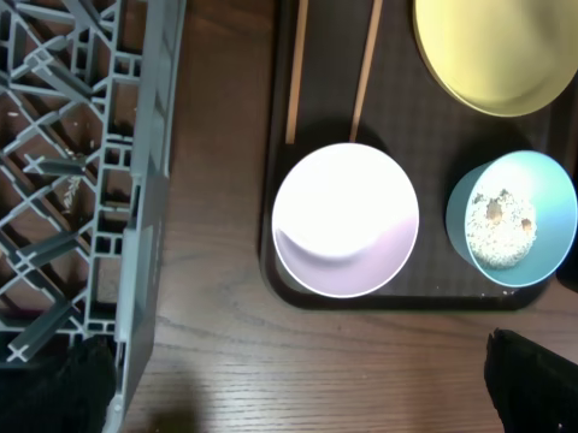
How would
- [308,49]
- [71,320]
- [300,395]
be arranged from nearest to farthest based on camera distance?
[71,320] < [308,49] < [300,395]

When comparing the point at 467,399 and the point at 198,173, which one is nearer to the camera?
the point at 198,173

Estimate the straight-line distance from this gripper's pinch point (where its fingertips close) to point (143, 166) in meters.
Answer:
0.16

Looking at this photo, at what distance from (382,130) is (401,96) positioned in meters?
0.04

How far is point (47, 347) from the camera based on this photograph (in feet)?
0.98

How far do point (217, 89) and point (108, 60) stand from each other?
0.267 ft

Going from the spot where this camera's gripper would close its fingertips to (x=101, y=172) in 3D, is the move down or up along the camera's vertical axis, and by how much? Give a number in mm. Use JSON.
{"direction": "up", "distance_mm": 66}

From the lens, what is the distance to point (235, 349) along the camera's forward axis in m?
0.34

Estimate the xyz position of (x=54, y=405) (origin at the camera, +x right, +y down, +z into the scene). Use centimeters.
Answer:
(-4.4, 3.6, 7.4)

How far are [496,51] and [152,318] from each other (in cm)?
39.0

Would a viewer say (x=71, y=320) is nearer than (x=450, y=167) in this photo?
Yes

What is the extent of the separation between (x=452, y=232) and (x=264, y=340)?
0.655 ft

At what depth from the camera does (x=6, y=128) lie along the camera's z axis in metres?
0.29

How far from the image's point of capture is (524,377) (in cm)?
7.9

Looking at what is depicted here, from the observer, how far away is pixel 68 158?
0.29 meters

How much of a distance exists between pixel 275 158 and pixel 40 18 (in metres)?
0.20

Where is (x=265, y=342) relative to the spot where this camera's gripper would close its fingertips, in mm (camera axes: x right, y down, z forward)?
(-21, 78, 252)

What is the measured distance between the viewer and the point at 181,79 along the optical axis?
1.022ft

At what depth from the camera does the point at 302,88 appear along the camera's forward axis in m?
0.33

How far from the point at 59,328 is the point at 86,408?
246 millimetres

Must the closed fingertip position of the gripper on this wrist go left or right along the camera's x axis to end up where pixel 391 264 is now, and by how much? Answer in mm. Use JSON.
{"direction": "right", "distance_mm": 82}

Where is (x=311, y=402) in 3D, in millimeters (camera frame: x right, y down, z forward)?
(21, 173, 362)

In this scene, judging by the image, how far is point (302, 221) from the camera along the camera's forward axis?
0.34 meters

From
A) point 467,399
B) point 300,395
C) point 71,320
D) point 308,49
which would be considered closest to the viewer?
point 71,320

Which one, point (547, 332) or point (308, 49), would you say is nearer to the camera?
point (308, 49)

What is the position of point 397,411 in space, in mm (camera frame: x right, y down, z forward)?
(108, 194, 383)

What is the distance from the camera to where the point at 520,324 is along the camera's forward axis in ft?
1.33
